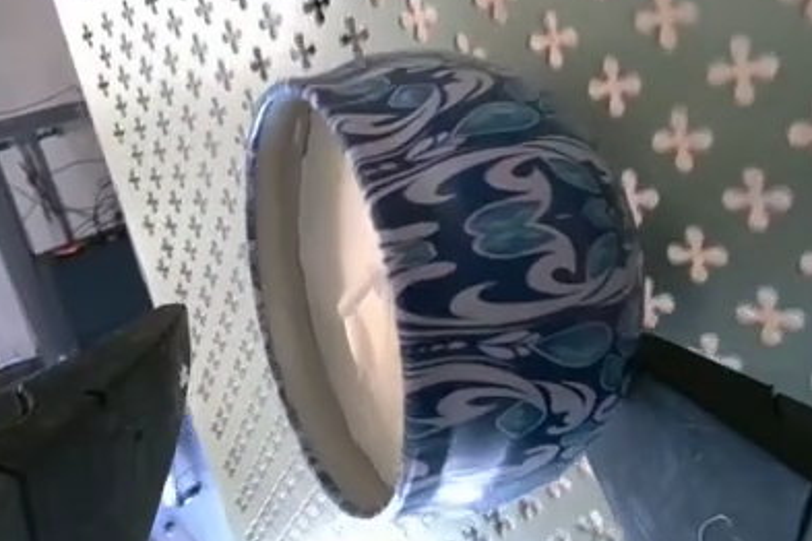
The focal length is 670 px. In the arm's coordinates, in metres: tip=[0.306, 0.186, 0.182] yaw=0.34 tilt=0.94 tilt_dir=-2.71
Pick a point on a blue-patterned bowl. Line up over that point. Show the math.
Blue-patterned bowl: at (428, 184)
Going straight down, the gripper lands at: (390, 348)
Gap right in the image ≈ 0.016 m
Gap up in the image ≈ 0.034 m
Image right, in the arm's axes = (cos(yaw), sin(yaw)) = (cos(0.34), sin(0.34)) = (0.943, 0.333)
Image up, in the arm's axes = (-sin(yaw), cos(yaw)) = (-0.333, 0.943)
Move = gap right × image right + gap up × image up = 0.016 × (0.943, 0.333) + 0.034 × (-0.333, 0.943) = (0.004, 0.037) m
Goal = tip + move = (0.306, 0.186) + (0.004, 0.037) = (0.310, 0.223) m
Distance to move = √(0.004² + 0.037²) = 0.037 m
Lined up already (within 0.02 m)? 0.037 ≥ 0.02, so no
